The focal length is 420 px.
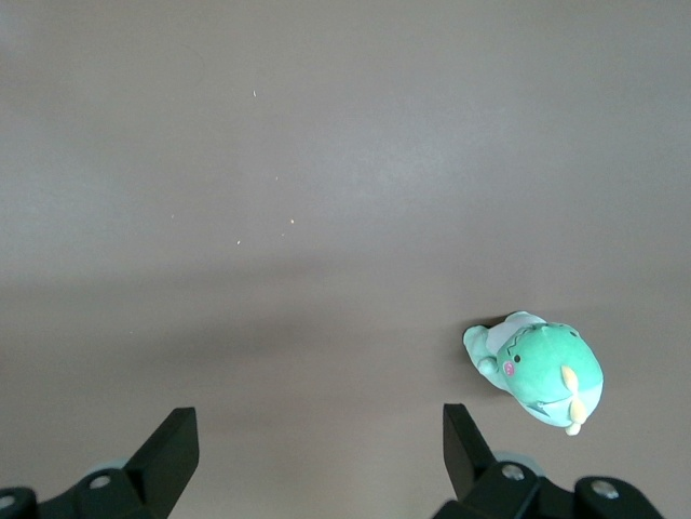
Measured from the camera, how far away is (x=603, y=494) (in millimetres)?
94

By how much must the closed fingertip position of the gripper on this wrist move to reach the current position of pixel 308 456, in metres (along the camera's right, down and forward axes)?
(-0.050, 0.237, 0.468)

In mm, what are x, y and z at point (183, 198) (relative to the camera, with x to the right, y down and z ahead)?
(-228, -87, 575)

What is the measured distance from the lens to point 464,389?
24.44 inches

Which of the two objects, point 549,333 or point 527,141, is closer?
point 549,333

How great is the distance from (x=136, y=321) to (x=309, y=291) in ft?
0.830

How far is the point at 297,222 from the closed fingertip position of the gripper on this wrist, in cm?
43.8

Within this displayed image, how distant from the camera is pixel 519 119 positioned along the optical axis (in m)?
0.569

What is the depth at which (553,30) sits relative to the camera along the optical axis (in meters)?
0.554

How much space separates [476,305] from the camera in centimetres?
60.4

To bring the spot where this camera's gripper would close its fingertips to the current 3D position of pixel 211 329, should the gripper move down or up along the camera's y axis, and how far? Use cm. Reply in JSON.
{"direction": "down", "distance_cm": 3.8}

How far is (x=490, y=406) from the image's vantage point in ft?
2.050

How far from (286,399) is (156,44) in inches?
20.51

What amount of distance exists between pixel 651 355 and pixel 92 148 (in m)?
0.856

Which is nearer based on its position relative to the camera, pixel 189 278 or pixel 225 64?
pixel 225 64

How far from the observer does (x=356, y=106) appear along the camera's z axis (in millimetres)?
562

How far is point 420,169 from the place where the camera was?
57.6 centimetres

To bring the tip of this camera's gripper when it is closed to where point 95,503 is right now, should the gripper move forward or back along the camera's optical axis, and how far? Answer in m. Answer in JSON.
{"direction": "back", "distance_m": 0.067}

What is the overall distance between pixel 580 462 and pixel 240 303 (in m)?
0.574

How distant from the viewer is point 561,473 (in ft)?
2.109

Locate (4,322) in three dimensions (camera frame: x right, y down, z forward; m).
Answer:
(-0.493, 0.088, 0.594)

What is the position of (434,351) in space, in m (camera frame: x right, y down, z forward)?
(0.127, 0.133, 0.612)

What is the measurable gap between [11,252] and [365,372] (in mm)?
529

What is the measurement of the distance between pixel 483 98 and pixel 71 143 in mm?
562

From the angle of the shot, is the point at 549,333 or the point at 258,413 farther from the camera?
the point at 258,413
